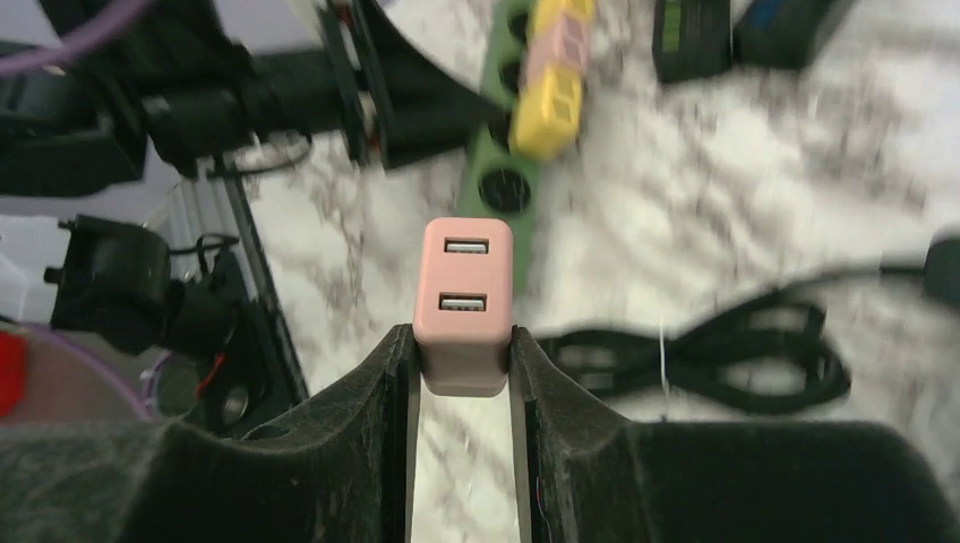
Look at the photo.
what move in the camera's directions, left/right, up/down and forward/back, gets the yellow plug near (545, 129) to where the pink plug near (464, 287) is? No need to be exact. left by 2 inches, down by 4 inches, back by 6 inches
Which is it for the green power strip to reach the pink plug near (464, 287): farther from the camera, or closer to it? closer
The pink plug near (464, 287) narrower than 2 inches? yes
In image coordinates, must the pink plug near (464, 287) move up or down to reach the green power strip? up
